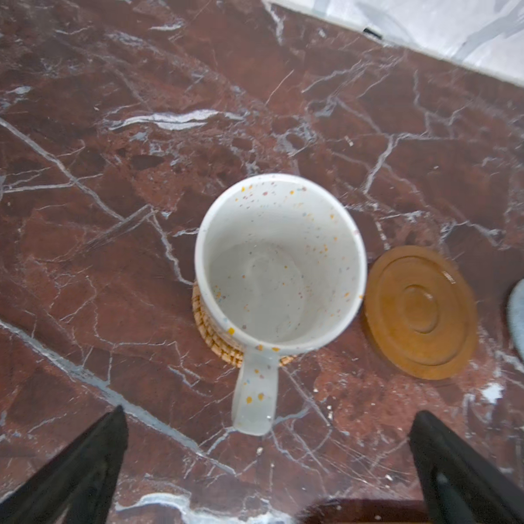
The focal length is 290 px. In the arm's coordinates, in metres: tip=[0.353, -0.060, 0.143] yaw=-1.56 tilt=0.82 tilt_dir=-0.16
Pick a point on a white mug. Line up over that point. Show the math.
White mug: pixel (276, 273)
Going straight down, the gripper lands at: (247, 414)
Offset right in the image ~ 0.032 m
Offset up in the image ~ 0.088 m
Image right, in the arm's axes = (cos(yaw), sin(yaw)) = (cos(-1.56), sin(-1.56)) = (0.011, -1.000)
Image up, in the arm's axes = (-sin(yaw), cos(yaw)) = (1.000, 0.011)
Move = offset right * image right + offset up * image up = 0.032 * (0.011, -1.000) + 0.088 * (1.000, 0.011) = (0.088, -0.031) m
New position = tip + move = (0.353, -0.060) + (0.088, -0.031) = (0.441, -0.091) m
Distance to move = sqrt(0.088**2 + (-0.031)**2) = 0.093 m
Lined up to begin with (within 0.02 m)? 0.093 >= 0.02, so no
